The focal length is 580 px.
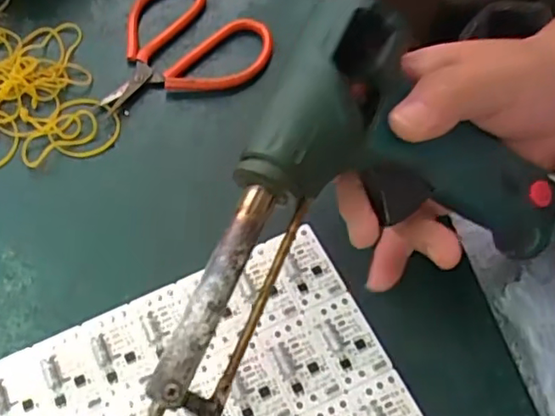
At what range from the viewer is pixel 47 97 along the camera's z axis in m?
0.330

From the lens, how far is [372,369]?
0.945ft

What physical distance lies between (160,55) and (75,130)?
0.072 metres

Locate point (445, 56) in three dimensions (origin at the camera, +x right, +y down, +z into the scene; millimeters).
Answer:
(73, -68, 265)

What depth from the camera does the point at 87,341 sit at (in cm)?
27.7

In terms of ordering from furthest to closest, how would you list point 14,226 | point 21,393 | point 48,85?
point 48,85 > point 14,226 > point 21,393

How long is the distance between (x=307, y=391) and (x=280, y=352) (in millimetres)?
20

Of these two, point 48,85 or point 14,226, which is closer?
point 14,226

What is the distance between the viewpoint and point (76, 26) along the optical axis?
0.351 m

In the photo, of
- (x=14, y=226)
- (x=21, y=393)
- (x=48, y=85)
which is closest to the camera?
(x=21, y=393)

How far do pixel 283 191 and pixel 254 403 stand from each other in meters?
0.112

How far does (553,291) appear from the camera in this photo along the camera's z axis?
306 millimetres

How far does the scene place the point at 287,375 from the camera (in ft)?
0.926

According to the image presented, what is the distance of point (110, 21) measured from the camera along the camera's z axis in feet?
1.177

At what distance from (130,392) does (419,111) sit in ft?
0.588

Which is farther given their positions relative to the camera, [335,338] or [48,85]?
[48,85]

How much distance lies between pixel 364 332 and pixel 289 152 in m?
0.118

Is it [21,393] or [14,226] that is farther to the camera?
[14,226]

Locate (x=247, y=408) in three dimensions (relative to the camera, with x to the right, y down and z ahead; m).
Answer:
(-0.015, 0.091, 0.274)

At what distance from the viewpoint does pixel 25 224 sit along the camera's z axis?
0.299 m

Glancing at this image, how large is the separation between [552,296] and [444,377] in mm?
65

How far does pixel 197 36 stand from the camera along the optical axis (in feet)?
1.188

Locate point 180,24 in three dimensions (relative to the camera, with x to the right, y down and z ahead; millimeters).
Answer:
(-62, -117, 355)
